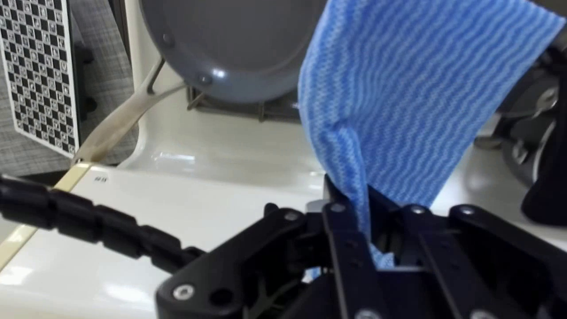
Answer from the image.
Distance between the towel at <421, 88> and the surface at <178, 40> please
30.4 cm
Compute the norm of the vector from the surface at <483, 307> to the surface at <513, 129>.
40.8 cm
What is the distance between the camera and the towel at <421, 88>?
14.8 cm
Is the surface at <513, 129> nearer to the camera than the surface at <483, 307>, or the other way round?
the surface at <483, 307>
Which one is closer up, the surface at <343, 139> or the surface at <143, 94>?
the surface at <343, 139>
Say which is nearer to the lens: the surface at <42, 152> or the surface at <178, 40>.
the surface at <178, 40>
distance from camera to the surface at <29, 240>?
28.3 cm
Now find how far the surface at <29, 240> is from the surface at <343, 139>.
29.9 cm
